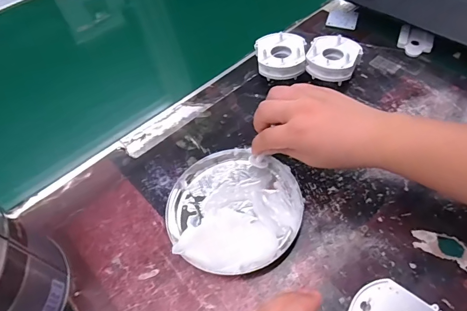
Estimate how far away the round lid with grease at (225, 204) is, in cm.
34.2
